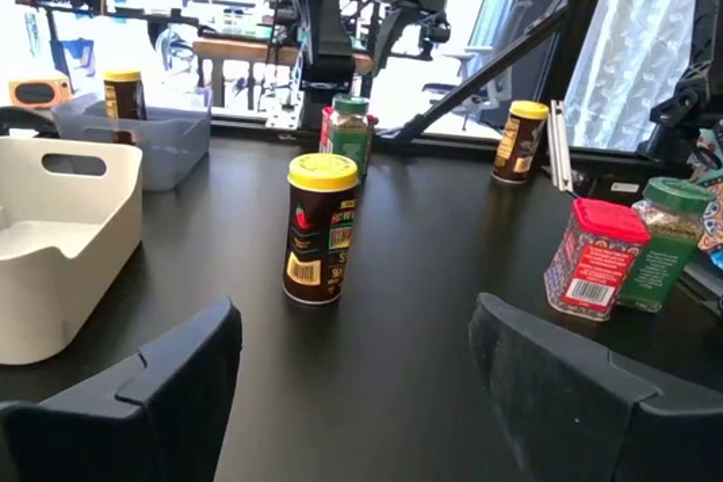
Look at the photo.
Considering the red square-topped box at pixel (605, 237) and the white bin at pixel (7, 236), the object farther from the gripper's fingertips is the white bin.
Which way the white bin at pixel (7, 236) moves to reach the green-lidded jar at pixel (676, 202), left or right in the image: right.
